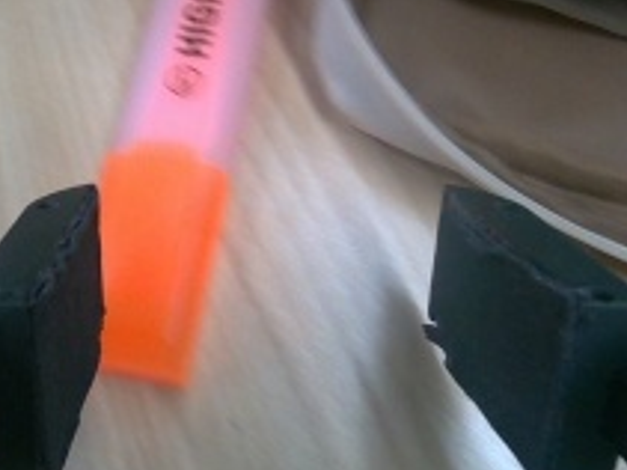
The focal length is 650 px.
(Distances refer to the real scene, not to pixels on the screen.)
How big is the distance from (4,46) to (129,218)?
66 mm

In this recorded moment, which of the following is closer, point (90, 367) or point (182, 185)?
point (90, 367)

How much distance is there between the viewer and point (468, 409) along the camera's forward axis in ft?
0.387

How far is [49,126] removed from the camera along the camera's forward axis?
134 mm

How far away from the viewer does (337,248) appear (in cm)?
12.8

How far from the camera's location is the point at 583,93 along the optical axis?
0.138 meters

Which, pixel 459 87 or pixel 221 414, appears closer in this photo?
pixel 221 414

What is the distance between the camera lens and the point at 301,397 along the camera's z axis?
0.382ft

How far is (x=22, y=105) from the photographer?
13.5 cm

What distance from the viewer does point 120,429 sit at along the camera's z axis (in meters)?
0.112

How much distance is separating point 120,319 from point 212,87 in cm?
4.9

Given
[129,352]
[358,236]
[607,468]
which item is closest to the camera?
[607,468]

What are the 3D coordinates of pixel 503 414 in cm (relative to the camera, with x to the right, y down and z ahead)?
(2.3, 2.2, 8.5)

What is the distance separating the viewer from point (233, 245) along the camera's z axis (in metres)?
0.126

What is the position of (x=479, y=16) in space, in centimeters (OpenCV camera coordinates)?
(3.5, -4.7, 14.3)

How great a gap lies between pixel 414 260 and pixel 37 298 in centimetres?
7.9

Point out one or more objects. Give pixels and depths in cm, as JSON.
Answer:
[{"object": "orange highlighter", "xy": [185, 123], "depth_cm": 12.1}]

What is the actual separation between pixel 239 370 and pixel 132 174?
0.041m
